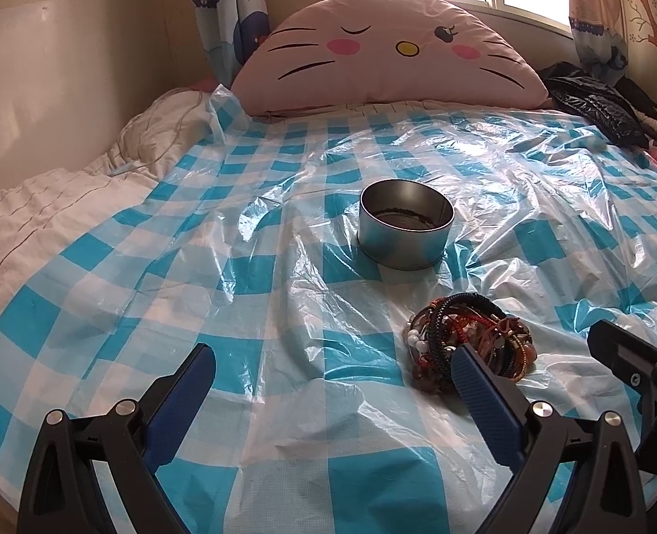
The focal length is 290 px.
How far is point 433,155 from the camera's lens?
51.1cm

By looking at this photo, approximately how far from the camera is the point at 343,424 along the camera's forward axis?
144mm

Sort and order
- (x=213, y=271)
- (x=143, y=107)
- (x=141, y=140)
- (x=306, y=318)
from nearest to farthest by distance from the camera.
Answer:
(x=306, y=318) → (x=213, y=271) → (x=141, y=140) → (x=143, y=107)

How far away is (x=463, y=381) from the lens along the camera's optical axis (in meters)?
0.095

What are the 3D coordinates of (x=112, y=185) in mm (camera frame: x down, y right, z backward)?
(-134, -357, -376)

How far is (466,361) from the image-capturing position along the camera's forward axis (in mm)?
95

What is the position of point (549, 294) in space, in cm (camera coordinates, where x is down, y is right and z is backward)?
(2.7, 21.6, -22.7)

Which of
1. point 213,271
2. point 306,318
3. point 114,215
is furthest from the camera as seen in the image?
point 114,215

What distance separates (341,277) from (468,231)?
16.6 centimetres

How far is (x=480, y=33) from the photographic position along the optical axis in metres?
0.657

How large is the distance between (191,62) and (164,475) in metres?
1.329

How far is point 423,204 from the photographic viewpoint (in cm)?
31.9

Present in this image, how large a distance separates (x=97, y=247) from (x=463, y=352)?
349mm

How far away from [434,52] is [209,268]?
0.892 meters

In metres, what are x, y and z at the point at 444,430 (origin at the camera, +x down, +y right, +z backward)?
(0.092, 0.065, -0.138)

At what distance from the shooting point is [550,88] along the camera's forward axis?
68.5 cm

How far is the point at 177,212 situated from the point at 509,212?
45.5 cm

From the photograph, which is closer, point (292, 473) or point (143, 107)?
point (292, 473)

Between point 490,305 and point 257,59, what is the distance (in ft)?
3.025

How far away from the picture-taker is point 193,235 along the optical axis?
1.096ft

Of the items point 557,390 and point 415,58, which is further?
point 415,58

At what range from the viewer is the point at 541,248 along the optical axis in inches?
10.34

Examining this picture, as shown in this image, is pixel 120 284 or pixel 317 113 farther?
pixel 317 113
